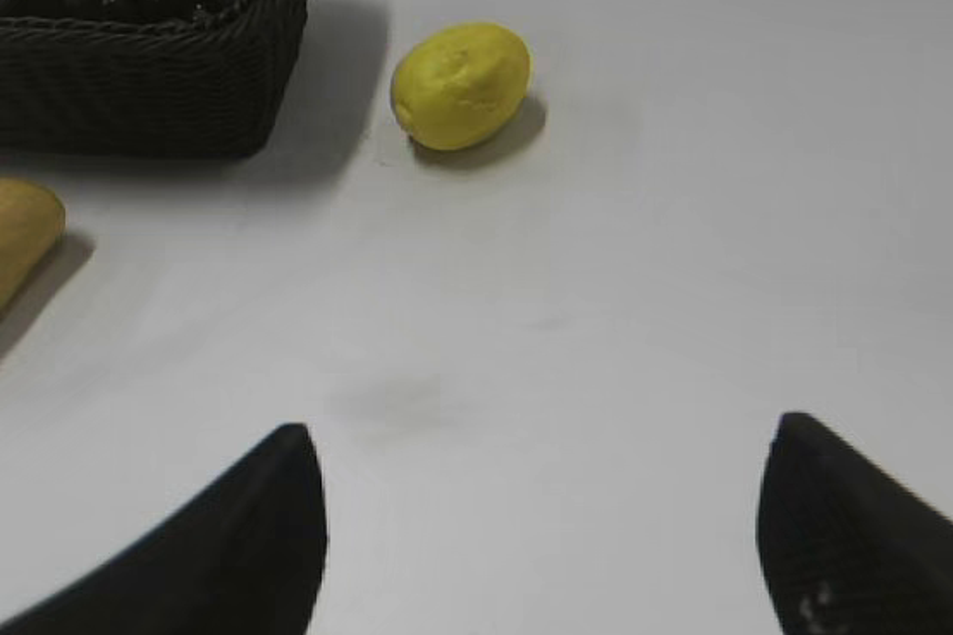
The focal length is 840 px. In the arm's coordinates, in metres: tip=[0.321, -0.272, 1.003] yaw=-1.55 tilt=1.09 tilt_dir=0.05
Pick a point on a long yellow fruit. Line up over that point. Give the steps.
Long yellow fruit: pixel (19, 234)
Where the gripper would land: below the picture
Gap right in the picture: about -0.242 m
Gap up in the picture: about 0.216 m
Picture right, in the arm's axes = (cos(yaw), sin(yaw)) = (cos(-1.55), sin(-1.55)) = (0.021, -1.000)
Picture up, in the arm's axes = (-sin(yaw), cos(yaw)) = (1.000, 0.021)
Move = gap right * picture right + gap up * picture up = -0.242 * (0.021, -1.000) + 0.216 * (1.000, 0.021) = (0.211, 0.247) m
Target = tip + move = (0.321, -0.272) + (0.211, 0.247) = (0.532, -0.025) m
Distance to move = sqrt(0.211^2 + 0.247^2) = 0.325 m
Already lined up (within 0.02 m)? 0.325 >= 0.02, so no
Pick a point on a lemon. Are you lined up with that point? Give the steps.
Lemon: pixel (460, 86)
Where the gripper would land: below the picture
Gap right in the picture: about -0.047 m
Gap up in the picture: about 0.307 m
Picture right, in the arm's axes = (cos(yaw), sin(yaw)) = (cos(-1.55), sin(-1.55)) = (0.021, -1.000)
Picture up, in the arm's axes = (-sin(yaw), cos(yaw)) = (1.000, 0.021)
Move = gap right * picture right + gap up * picture up = -0.047 * (0.021, -1.000) + 0.307 * (1.000, 0.021) = (0.306, 0.053) m
Target = tip + move = (0.321, -0.272) + (0.306, 0.053) = (0.627, -0.219) m
Distance to move = sqrt(0.306^2 + 0.053^2) = 0.311 m
Lined up (within 0.02 m)? 0.311 >= 0.02, so no
